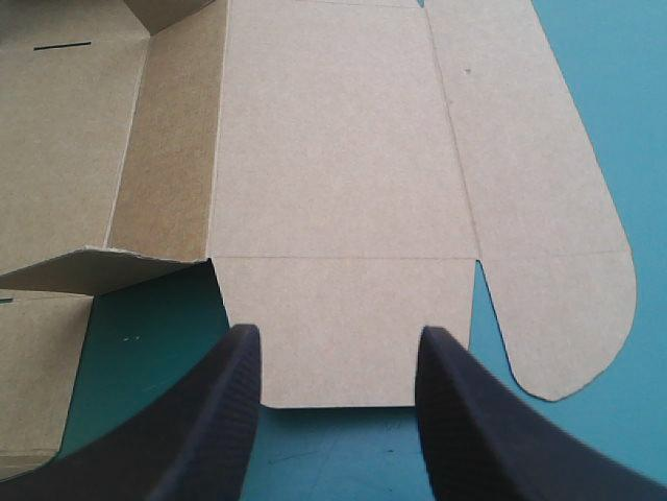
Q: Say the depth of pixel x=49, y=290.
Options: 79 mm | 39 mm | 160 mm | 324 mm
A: 324 mm
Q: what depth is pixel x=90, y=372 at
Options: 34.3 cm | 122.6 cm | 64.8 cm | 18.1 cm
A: 34.3 cm
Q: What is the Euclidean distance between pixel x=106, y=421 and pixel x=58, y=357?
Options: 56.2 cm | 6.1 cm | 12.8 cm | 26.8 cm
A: 6.1 cm
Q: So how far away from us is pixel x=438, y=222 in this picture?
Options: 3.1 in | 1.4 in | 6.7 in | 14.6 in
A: 14.6 in
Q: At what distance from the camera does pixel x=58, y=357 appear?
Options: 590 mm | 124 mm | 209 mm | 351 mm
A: 351 mm
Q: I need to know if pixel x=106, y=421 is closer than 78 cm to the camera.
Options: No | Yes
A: Yes
